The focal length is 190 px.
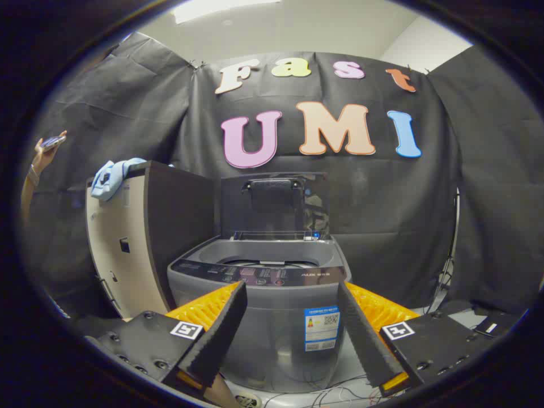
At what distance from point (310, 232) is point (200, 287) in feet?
1.21

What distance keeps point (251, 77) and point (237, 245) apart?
0.97 metres

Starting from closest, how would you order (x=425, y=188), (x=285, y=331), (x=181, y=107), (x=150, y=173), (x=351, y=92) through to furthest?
(x=285, y=331) < (x=150, y=173) < (x=425, y=188) < (x=351, y=92) < (x=181, y=107)

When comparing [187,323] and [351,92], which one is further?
[351,92]

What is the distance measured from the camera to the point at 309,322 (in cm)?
26.4

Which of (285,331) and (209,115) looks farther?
(209,115)

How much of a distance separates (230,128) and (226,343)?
0.90 meters

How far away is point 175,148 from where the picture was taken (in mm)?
814

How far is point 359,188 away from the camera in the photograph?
69.6 centimetres

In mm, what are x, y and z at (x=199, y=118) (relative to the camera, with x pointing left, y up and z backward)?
(387, 500, -813)

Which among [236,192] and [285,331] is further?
[236,192]

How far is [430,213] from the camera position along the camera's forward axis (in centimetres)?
63.7

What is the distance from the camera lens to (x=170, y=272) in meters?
0.32

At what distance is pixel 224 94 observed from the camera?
81.5 cm

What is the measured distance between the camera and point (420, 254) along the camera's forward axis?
0.65 m

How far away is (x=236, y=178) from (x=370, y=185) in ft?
1.74

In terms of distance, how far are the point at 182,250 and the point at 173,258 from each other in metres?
0.05

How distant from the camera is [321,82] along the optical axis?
72.5 cm

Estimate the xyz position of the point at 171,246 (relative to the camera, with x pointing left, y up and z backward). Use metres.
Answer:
(0.236, -0.108, -0.375)

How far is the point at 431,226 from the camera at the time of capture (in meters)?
0.64

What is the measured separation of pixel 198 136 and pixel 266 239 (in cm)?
66.8

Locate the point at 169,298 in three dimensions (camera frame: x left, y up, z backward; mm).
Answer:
(246, -238, -323)

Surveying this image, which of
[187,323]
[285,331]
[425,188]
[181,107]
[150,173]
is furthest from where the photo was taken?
[181,107]
